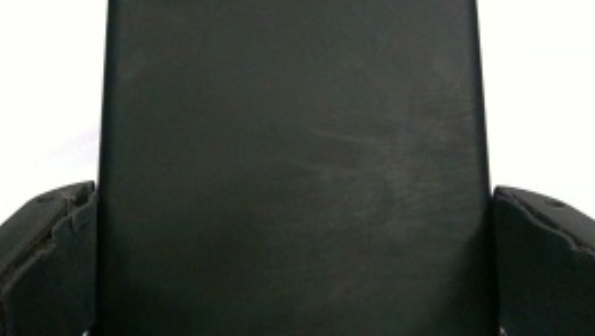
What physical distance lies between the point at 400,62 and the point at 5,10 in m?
0.259

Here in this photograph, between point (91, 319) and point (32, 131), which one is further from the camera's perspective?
point (32, 131)

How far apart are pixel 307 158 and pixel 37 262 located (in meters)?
0.055

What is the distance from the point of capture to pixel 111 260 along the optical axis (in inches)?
3.70

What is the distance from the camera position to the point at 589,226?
85mm

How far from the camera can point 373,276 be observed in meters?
0.096

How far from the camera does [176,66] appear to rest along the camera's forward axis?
10.9 centimetres

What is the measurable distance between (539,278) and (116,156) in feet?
0.274

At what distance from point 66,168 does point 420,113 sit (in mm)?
172

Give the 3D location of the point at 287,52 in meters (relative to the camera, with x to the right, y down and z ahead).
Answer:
(-0.003, -0.025, 0.110)

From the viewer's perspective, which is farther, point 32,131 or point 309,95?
point 32,131

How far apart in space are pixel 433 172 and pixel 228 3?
6.0 cm

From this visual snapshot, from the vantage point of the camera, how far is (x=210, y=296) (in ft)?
0.306

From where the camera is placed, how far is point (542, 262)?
0.087m

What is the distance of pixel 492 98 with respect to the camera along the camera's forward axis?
26.4cm

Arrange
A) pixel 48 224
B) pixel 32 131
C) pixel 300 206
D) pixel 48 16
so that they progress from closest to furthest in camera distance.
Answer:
pixel 48 224 < pixel 300 206 < pixel 32 131 < pixel 48 16

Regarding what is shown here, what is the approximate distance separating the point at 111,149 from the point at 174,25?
33 mm

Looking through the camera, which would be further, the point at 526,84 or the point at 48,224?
the point at 526,84

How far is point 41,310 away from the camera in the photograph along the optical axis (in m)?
0.071

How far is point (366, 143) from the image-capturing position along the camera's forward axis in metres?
0.103

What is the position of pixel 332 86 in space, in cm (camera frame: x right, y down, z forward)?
(0.7, -1.7, 10.7)

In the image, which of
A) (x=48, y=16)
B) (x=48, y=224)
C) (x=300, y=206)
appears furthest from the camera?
(x=48, y=16)

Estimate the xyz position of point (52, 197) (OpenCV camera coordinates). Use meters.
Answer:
(-0.047, 0.005, 0.088)
